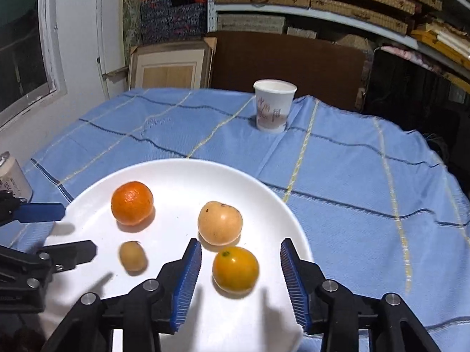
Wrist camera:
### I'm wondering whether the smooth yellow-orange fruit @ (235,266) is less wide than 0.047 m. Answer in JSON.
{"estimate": true}

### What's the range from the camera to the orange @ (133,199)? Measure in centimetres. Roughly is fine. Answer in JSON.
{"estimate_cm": 19}

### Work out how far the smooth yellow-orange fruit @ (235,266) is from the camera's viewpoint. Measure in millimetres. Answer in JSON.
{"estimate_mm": 151}

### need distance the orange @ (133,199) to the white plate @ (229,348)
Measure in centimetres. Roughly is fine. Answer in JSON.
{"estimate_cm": 16}

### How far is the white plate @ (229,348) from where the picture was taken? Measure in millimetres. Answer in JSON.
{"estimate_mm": 132}

